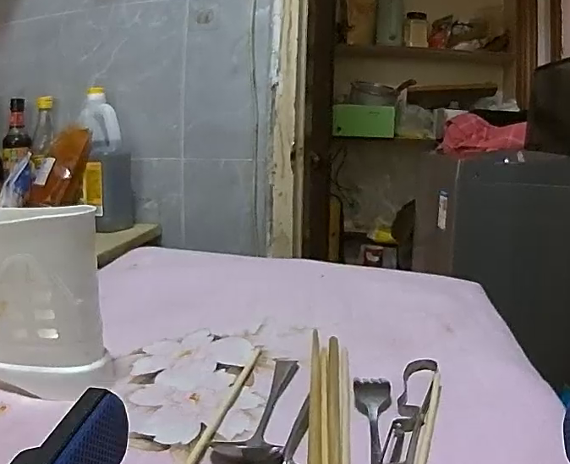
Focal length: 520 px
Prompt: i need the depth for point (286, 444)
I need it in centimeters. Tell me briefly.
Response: Point (286, 444) has a depth from the camera of 29.5 cm.

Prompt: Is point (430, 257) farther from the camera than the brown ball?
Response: This image doesn't seem to have a brown ball in it.

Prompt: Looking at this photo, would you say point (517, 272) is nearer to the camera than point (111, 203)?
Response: no

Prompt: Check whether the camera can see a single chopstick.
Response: yes

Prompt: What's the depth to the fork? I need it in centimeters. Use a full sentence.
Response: From where the picture was taken, the fork is about 27.4 cm away.

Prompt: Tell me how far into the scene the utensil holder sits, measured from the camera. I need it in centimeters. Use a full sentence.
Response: As far as I can tell, the utensil holder is 32.3 cm from the camera.

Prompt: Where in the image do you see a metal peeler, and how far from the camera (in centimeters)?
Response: (410, 414), 31.1 cm

